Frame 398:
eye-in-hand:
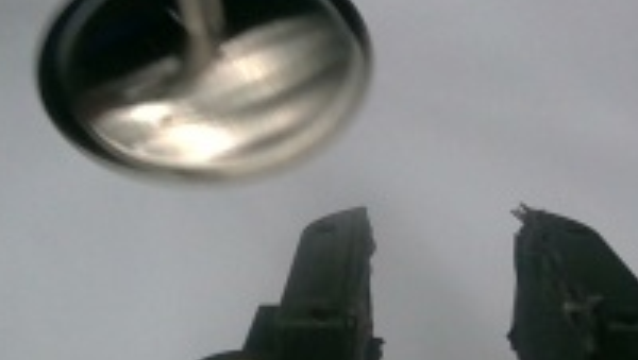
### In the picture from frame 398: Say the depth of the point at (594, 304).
around 7.4 centimetres

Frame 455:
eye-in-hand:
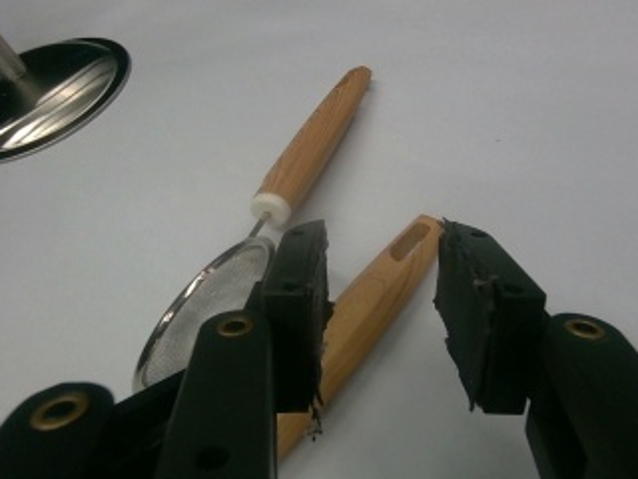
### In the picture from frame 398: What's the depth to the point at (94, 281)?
around 25.9 centimetres

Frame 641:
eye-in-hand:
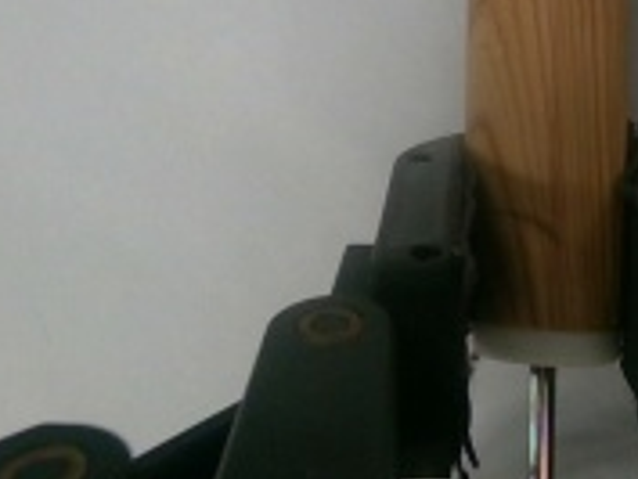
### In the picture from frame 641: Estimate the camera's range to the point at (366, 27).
around 12.6 centimetres

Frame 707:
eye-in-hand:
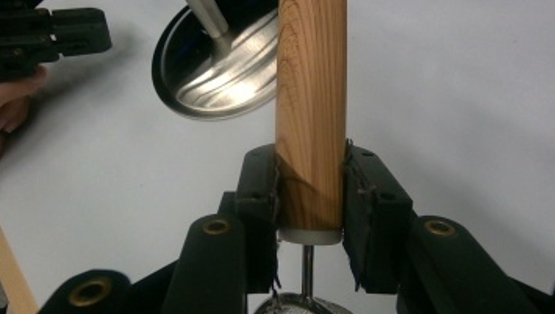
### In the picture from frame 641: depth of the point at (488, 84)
around 9.2 centimetres

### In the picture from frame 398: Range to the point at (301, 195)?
around 28.2 centimetres

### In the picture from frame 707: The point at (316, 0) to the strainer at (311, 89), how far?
around 2.6 centimetres

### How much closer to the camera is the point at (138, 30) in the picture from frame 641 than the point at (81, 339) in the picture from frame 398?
10.0 centimetres

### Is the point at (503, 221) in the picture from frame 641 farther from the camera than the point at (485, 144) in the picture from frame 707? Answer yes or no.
no

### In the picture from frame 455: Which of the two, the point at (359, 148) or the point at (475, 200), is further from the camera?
the point at (359, 148)

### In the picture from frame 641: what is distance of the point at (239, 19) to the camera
around 13.6 centimetres

